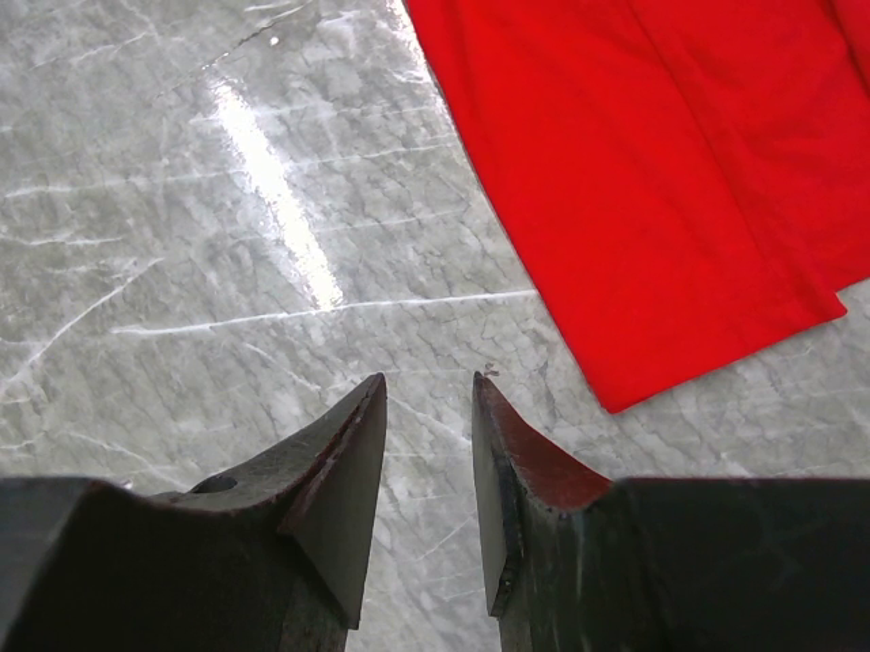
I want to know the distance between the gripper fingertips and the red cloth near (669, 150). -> approx. 17.2cm
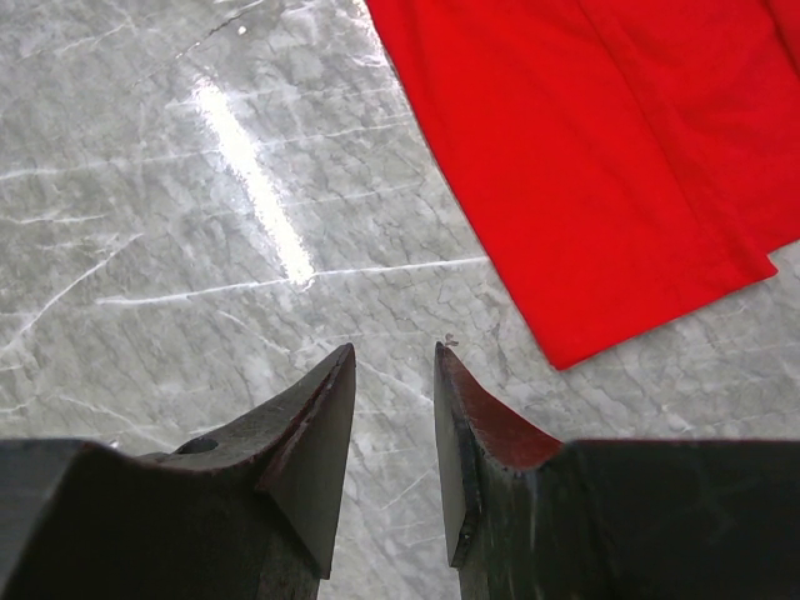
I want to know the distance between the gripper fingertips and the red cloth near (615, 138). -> approx. 16.8cm
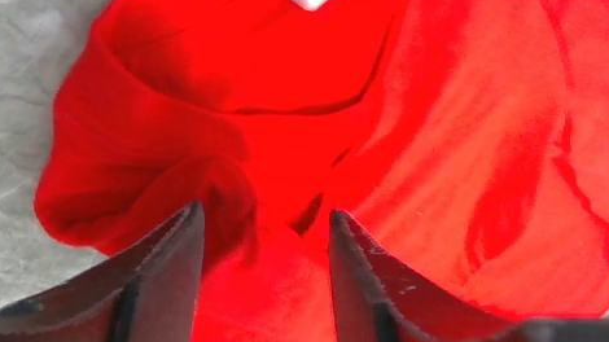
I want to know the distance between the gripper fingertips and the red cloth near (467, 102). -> approx. 15.2cm
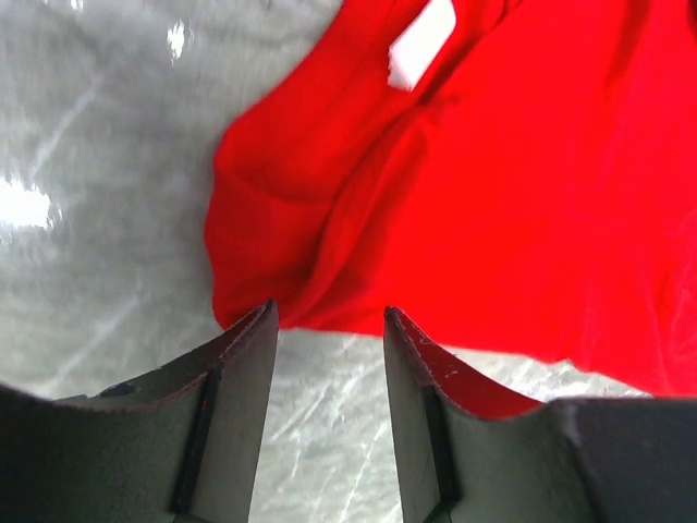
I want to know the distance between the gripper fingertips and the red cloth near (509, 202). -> approx. 9.4cm
